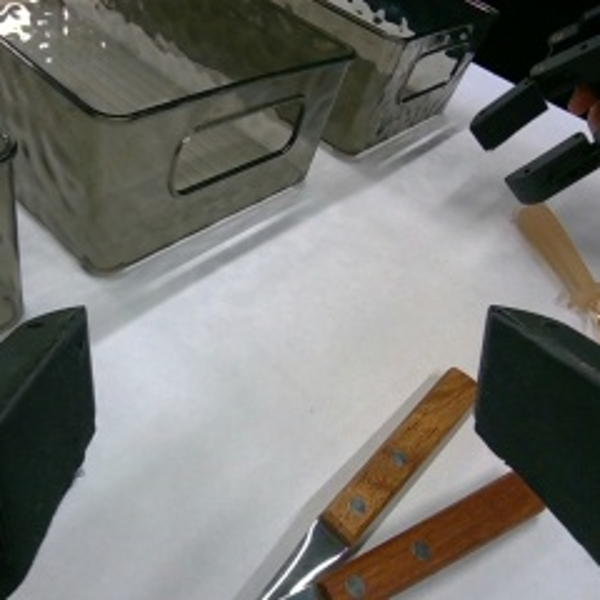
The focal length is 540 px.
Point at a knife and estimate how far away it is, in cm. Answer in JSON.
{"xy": [336, 533], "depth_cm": 16.9}
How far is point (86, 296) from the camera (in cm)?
22.3
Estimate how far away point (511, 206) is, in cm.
35.5
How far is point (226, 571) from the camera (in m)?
0.164
